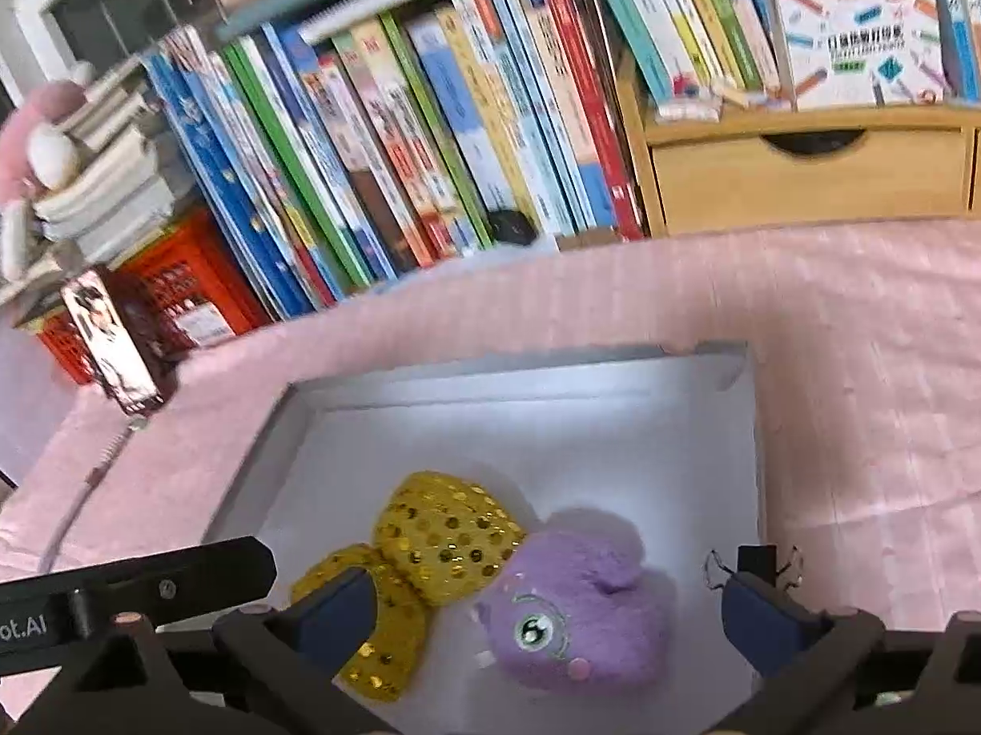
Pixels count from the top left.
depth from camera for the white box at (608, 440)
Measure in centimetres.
The camera is 30.9 centimetres from the white box at (608, 440).
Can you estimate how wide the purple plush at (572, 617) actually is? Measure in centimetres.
7.5 centimetres or so.
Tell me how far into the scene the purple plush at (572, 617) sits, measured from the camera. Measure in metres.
Somewhere near 0.216 metres.
